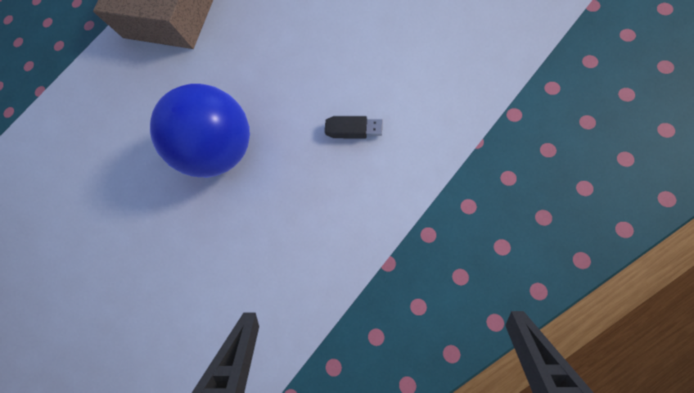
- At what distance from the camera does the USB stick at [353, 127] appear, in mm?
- 263 mm
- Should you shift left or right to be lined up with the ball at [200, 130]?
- left
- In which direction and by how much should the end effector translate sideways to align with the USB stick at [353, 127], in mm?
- 7 mm left
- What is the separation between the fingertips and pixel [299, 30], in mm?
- 272 mm
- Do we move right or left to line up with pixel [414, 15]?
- right
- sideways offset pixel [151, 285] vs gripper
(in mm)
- 160 mm left
